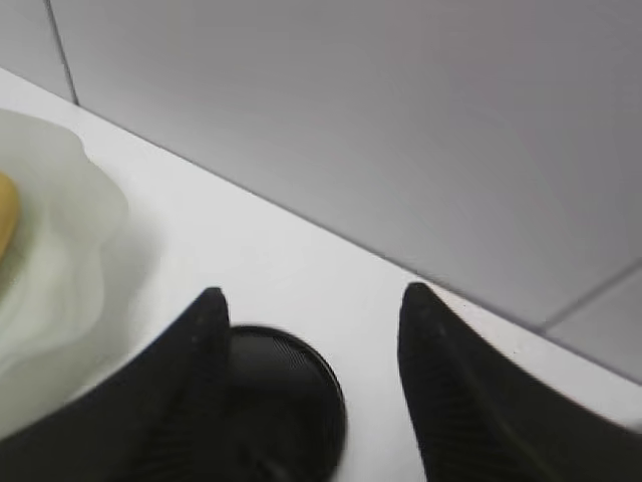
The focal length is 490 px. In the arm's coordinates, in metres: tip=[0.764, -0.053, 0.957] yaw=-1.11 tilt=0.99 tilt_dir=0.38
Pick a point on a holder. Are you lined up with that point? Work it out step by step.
Holder: pixel (292, 403)
Spot straight below the gripper: (277, 437)
Error right in the image ≈ 0.008 m
Error up in the image ≈ 0.017 m
Image right, in the arm's axes = (cos(yaw), sin(yaw)) = (cos(-1.11), sin(-1.11)) = (0.445, -0.896)
Image up, in the arm's axes = (-sin(yaw), cos(yaw)) = (0.896, 0.445)
Move = error right * image right + error up * image up = 0.008 * (0.445, -0.896) + 0.017 * (0.896, 0.445) = (0.019, 0.000) m
Target = tip + move = (0.764, -0.053) + (0.019, 0.000) = (0.783, -0.053) m
Length of the move = sqrt(0.019^2 + 0.000^2) = 0.019 m
Lined up (within 0.02 m)? 0.019 < 0.02, so yes
